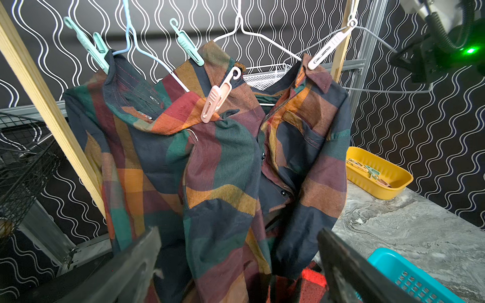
> Hit the cream pin @ (329, 46) sideways toward the nearest side edge of the frame. Which way is that, left or right?
right
> If the cream pin @ (329, 46)'s image x-coordinate (increasing rightward) were mistakenly reported using the pink pin @ (218, 98)'s, would the value be too small or too large?
too small
